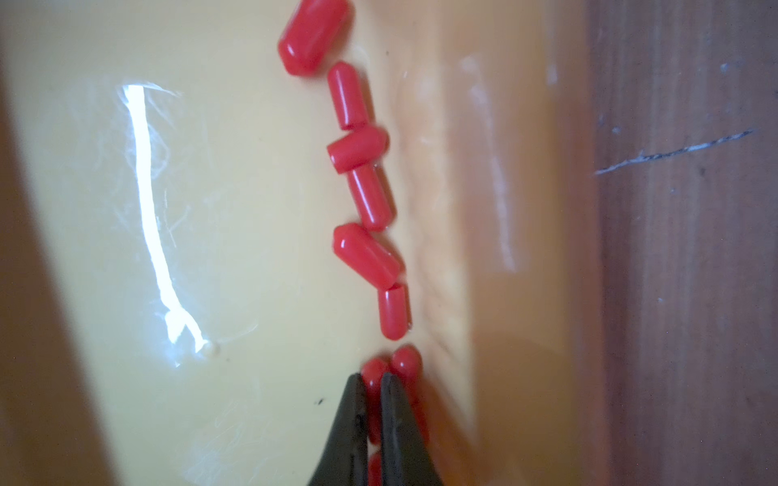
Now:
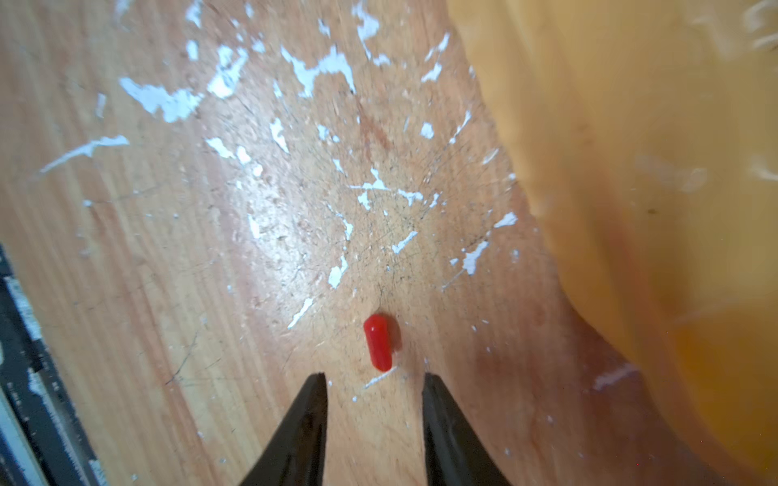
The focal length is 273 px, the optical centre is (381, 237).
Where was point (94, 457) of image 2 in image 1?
out of view
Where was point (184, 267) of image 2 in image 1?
out of view
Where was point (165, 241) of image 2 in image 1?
out of view
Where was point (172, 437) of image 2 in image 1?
out of view
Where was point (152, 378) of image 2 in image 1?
out of view
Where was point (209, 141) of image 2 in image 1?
out of view
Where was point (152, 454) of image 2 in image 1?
out of view
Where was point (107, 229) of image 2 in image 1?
out of view
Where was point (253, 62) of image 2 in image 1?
out of view
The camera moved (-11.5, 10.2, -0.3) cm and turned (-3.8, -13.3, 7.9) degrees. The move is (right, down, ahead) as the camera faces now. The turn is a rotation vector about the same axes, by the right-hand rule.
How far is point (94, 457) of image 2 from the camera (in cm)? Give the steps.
Same point in image 1: out of view, so can't triangulate
Depth by eye ~ 16.1 cm
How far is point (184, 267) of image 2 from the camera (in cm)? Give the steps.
Same point in image 1: out of view, so can't triangulate
Depth by eye ~ 13.7 cm
